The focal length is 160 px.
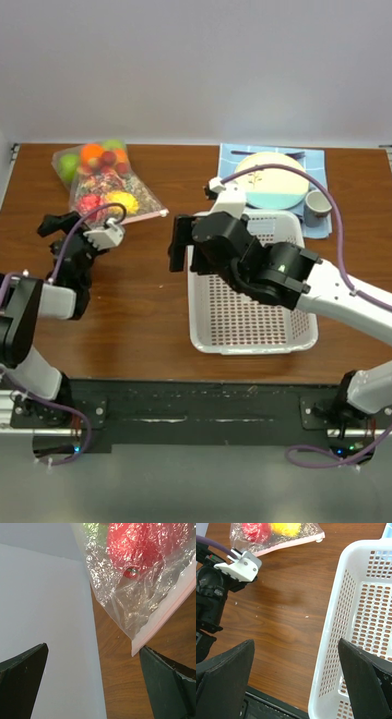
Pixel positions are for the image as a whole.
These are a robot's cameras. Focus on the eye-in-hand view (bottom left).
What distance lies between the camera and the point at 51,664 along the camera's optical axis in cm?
36.9

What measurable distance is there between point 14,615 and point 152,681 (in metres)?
0.368

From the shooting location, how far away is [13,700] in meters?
0.092

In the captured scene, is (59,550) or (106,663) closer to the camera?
(106,663)

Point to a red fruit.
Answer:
[144, 547]

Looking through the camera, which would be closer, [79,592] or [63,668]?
[63,668]

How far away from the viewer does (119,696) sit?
283 mm

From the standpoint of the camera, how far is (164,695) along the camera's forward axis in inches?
3.61

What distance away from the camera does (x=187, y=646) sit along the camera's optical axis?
16.3 cm

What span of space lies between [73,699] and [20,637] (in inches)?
7.26

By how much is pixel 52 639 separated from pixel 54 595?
0.434ft

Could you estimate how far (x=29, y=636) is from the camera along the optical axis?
378 millimetres

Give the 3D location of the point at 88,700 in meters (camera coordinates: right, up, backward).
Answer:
(-0.021, -0.184, -0.363)

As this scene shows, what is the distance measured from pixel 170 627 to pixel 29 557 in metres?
0.452

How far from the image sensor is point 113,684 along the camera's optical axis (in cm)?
30.6

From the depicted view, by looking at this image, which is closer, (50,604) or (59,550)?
(50,604)

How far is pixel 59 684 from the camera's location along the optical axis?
0.358 m

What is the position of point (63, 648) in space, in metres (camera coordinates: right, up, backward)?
(-0.084, -0.068, -0.397)
